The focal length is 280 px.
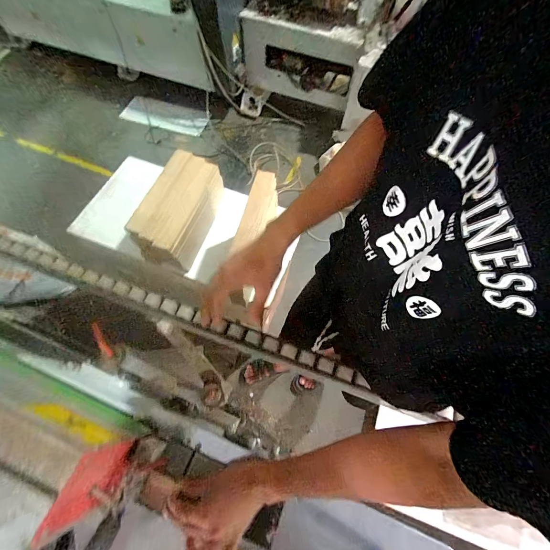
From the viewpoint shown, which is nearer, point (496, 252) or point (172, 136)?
point (496, 252)

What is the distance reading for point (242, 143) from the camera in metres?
2.11

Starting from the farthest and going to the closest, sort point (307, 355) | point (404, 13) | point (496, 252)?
point (404, 13)
point (307, 355)
point (496, 252)

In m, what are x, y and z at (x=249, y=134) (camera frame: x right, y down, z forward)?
(-0.196, -1.077, 2.129)

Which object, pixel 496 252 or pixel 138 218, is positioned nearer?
pixel 496 252

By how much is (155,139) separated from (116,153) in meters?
0.30

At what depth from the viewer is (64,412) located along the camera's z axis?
1.296ft

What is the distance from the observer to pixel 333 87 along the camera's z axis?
2054mm

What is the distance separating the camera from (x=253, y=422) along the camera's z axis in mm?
1310

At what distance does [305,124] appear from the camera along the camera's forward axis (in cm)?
207.2

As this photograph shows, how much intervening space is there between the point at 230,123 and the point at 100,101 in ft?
3.46

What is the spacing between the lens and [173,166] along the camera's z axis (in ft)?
2.60

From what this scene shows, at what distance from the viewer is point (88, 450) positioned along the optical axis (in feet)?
1.05

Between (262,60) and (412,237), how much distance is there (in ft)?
7.03

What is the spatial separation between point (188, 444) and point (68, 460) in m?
0.25

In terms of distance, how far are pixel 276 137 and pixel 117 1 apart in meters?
1.39

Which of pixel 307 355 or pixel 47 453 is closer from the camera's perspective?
pixel 47 453

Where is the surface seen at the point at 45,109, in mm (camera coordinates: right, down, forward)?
(-1664, -1204, 2016)

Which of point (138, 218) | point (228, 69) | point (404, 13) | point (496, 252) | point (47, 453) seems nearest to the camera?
point (496, 252)

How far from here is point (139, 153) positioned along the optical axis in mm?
2112

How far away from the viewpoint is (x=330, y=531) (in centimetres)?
69.5

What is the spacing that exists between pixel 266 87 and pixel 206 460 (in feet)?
7.77

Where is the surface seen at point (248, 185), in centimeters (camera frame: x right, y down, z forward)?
(-18.5, -61.2, 190.8)
